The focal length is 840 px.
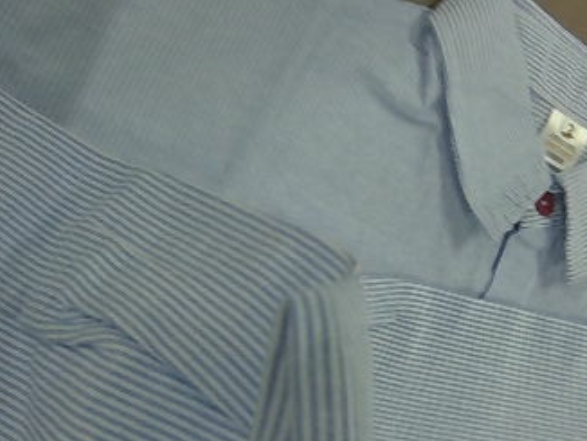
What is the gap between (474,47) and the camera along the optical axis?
386 millimetres

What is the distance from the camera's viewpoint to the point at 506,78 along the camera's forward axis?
39.4 cm

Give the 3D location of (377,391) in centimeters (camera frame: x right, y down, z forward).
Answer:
(3.7, 7.5, 36.6)

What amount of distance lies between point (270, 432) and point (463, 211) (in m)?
0.240

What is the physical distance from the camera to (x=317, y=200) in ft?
1.167

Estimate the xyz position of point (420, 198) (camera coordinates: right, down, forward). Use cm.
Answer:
(5.7, -1.0, 37.7)

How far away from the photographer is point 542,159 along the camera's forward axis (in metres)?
0.404

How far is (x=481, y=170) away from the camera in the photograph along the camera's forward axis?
1.279 feet

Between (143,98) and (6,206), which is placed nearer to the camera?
(6,206)

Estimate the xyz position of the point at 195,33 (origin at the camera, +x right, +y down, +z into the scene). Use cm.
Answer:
(-3.9, -7.4, 33.2)

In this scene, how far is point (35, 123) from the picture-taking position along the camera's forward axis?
0.307 m

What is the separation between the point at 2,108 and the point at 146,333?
0.098 m

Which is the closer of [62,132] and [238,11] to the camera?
[62,132]

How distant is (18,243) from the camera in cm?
30.5

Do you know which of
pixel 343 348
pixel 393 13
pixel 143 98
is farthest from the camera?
pixel 393 13

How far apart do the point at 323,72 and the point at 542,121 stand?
0.118 metres

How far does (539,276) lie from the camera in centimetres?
40.6

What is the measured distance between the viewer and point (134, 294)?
12.42 inches

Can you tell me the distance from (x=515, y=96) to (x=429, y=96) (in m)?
0.047

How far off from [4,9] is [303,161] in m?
0.130

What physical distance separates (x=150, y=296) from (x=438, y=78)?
0.164m

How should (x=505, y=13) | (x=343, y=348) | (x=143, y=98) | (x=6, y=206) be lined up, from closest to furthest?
(x=343, y=348), (x=6, y=206), (x=143, y=98), (x=505, y=13)

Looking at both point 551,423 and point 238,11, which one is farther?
point 551,423
